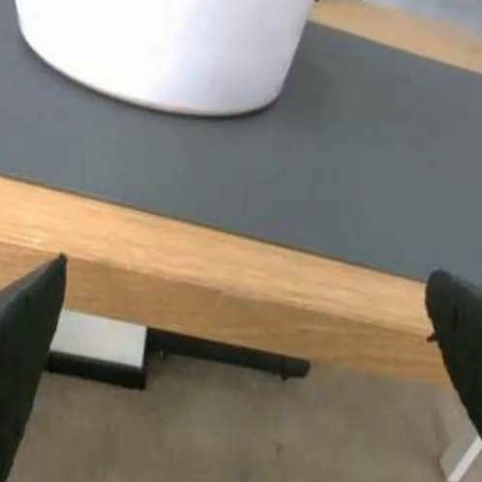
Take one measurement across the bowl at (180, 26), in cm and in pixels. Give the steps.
Actual size ≈ 18.3 cm
Endpoints: (18, 26), (304, 26)
Apparent size = 304 - 18 = 286 px
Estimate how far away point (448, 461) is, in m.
1.20
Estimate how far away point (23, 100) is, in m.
0.26
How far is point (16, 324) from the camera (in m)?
0.10
